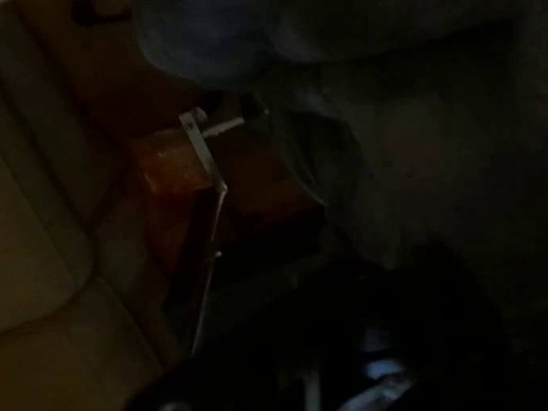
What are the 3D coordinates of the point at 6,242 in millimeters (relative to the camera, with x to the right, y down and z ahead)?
(-376, 51, 903)

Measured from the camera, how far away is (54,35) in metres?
1.248

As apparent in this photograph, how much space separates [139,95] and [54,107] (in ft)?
0.703

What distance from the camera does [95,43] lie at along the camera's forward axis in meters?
1.262

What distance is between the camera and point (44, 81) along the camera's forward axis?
45.03 inches

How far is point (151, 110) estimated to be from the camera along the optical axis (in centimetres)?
133.3

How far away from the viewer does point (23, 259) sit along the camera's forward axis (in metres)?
0.920

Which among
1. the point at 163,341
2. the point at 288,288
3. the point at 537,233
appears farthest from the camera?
the point at 163,341

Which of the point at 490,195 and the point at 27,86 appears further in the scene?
the point at 27,86

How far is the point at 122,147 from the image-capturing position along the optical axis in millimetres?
1366

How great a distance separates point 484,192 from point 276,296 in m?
0.886

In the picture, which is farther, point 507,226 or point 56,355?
point 56,355

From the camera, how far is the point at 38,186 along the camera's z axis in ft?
3.126

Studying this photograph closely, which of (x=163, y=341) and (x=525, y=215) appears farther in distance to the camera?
(x=163, y=341)

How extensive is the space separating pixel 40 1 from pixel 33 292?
1.999 ft

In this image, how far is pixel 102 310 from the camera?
1.066 metres

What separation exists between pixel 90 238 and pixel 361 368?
1.024m

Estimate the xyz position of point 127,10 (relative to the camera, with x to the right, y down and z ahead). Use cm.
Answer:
(-29.3, -40.0, 123.0)

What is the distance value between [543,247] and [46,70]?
120.0cm

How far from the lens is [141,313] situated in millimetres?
1180

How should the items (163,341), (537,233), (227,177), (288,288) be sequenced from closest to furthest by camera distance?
(537,233), (288,288), (163,341), (227,177)

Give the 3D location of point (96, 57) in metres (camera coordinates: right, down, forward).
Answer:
(-0.365, -0.311, 1.274)

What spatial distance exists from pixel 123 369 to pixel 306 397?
1022 mm
